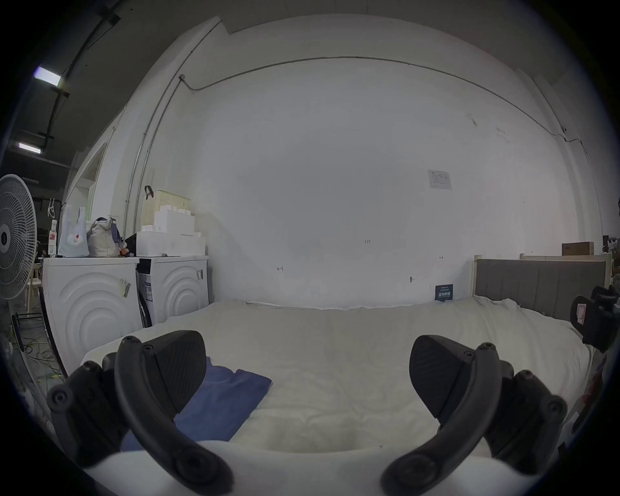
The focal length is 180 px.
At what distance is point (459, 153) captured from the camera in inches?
46.14

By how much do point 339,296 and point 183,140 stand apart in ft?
7.809

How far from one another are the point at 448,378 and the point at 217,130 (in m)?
2.216

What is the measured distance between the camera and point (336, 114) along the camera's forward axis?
1336 millimetres

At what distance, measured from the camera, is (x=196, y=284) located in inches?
45.94

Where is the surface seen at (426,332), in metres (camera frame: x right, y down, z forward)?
(0.522, 0.375, 0.660)

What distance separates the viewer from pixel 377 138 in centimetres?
128.4

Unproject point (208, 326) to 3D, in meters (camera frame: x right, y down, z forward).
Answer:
(-0.494, 0.378, 0.744)

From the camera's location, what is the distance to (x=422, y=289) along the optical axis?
120.2 centimetres

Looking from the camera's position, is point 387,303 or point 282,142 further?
point 282,142

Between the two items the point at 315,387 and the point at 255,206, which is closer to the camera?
the point at 315,387

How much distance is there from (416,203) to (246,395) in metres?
1.499

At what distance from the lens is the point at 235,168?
4.757ft

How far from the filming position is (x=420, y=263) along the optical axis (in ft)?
3.989

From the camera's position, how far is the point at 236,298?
139.9 centimetres

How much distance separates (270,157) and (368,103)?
1066 mm

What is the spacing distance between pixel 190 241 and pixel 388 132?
6.001 ft

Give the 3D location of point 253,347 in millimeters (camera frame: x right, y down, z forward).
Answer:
(-219, 378, 615)

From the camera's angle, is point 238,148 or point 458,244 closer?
point 458,244

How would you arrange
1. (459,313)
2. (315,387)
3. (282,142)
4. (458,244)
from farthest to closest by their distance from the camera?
(282,142) → (458,244) → (459,313) → (315,387)

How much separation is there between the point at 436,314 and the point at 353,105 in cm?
179.8

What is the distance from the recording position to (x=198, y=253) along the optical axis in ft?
4.197

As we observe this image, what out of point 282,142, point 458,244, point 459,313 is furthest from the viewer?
point 282,142
